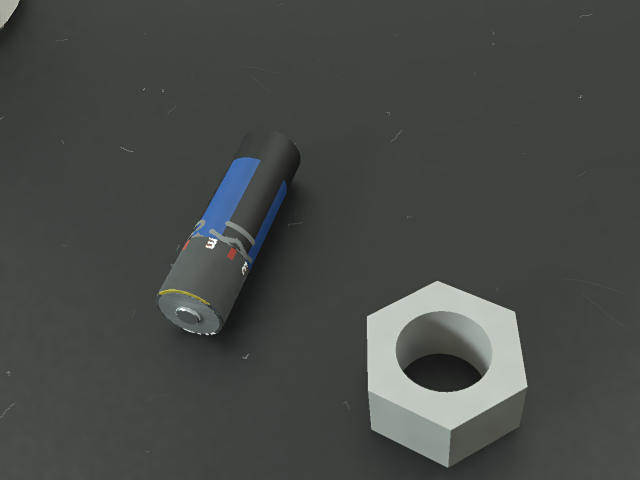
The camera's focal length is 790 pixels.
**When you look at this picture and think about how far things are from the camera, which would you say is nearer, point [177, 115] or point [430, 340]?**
point [430, 340]

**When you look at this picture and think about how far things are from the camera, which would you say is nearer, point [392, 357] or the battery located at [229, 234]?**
point [392, 357]

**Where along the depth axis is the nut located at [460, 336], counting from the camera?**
21.3 centimetres

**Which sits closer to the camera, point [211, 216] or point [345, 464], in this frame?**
point [345, 464]

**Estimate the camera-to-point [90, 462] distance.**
21.0 centimetres

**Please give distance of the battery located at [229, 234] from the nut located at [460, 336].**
7.3 centimetres

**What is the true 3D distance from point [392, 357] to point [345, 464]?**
3.1 centimetres

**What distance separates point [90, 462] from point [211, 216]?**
7.7 centimetres

